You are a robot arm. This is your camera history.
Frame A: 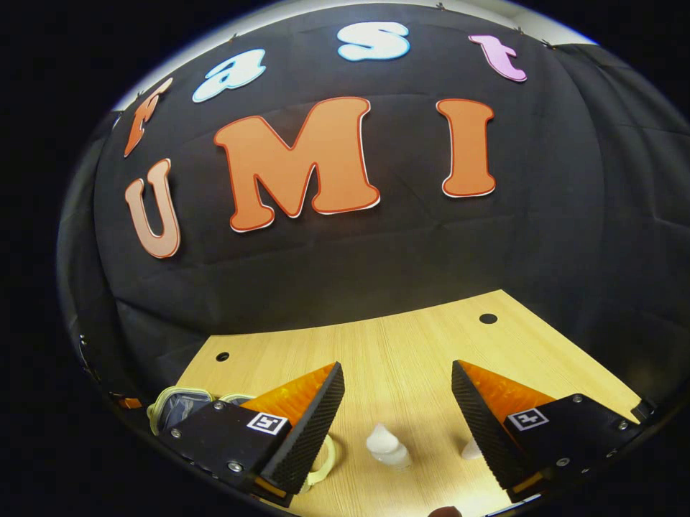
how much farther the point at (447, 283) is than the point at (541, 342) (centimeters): 23.4
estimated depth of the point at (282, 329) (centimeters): 67.0
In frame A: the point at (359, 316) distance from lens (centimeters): 65.3
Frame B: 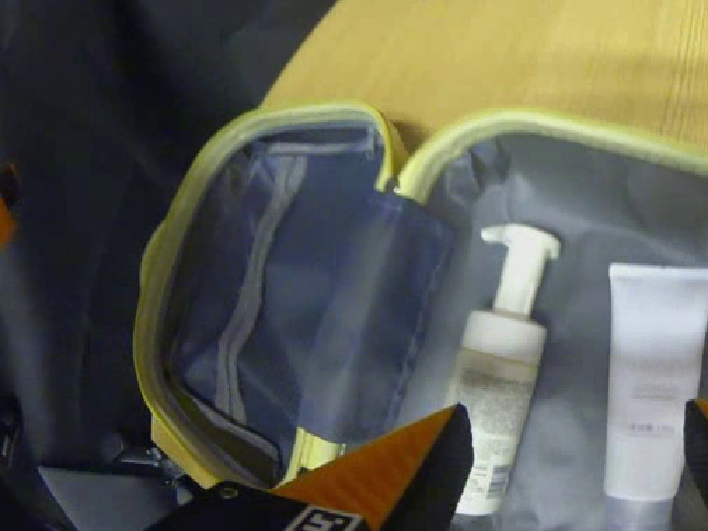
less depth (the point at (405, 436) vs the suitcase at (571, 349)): point at (405, 436)
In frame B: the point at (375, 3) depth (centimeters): 44.8
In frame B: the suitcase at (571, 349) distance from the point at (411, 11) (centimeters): 40.3
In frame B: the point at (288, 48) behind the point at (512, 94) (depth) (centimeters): 51.9
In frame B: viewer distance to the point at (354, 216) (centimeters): 29.5
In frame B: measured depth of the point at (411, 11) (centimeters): 40.4
